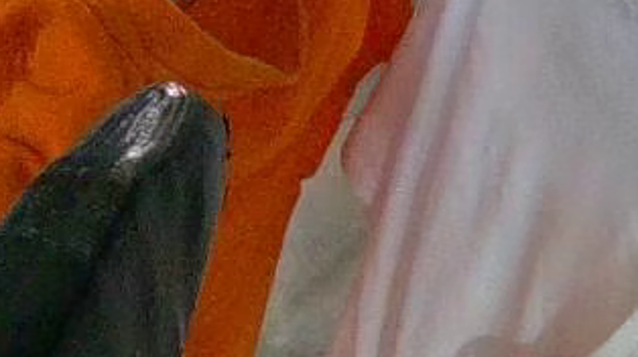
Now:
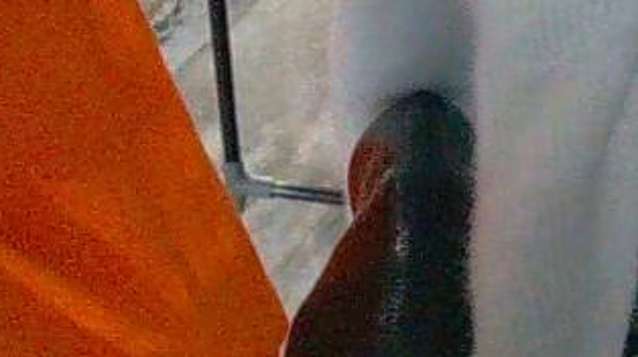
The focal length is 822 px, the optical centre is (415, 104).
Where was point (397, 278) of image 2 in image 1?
on the gripper
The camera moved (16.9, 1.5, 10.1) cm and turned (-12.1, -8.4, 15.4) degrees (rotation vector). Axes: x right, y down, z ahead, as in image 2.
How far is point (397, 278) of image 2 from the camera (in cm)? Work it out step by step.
Match in image 1: it moves with the camera, so can't triangulate
Estimated depth ≈ 6.0 cm
